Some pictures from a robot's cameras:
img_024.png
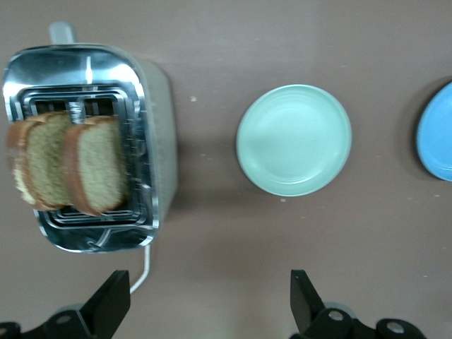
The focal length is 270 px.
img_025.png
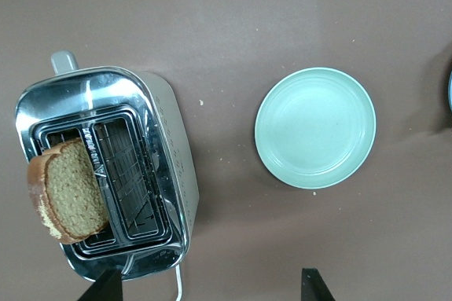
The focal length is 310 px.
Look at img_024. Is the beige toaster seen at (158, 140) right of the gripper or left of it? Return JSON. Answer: {"answer": "left"}
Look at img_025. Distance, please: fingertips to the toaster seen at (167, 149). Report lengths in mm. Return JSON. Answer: {"answer_mm": 197}
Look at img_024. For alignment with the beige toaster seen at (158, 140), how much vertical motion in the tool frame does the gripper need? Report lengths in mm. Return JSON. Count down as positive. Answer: {"down_mm": -86}
